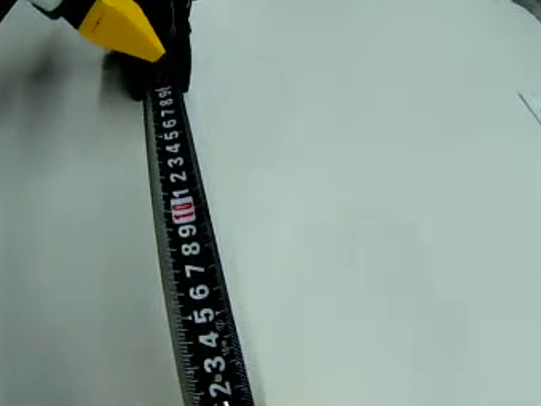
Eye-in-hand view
Q1. Could you estimate how far the blade at pixel <200, 294> is from the camera?
[a] 5.0 inches
[b] 2.4 inches
[c] 1.1 inches
A1. a

Q2. Of pixel <72, 135> and pixel <477, 298>, which is a longer way from the camera?
[a] pixel <477, 298>
[b] pixel <72, 135>
A2. b

Q3. distance camera pixel <217, 122>
[a] 7.7 inches
[b] 14.4 inches
A3. a

Q4. What depth would a depth sensor at the camera report for pixel <469, 291>?
[a] 6.1 inches
[b] 2.5 inches
[c] 3.9 inches
[d] 9.5 inches
A4. a

Q5. Depth reading at pixel <377, 157>?
[a] 14.9 inches
[b] 7.7 inches
A5. b

Q6. Tell me the distance between the camera and pixel <149, 296>.
[a] 1.5 inches
[b] 0.8 inches
[c] 2.8 inches
[d] 5.4 inches
A6. d

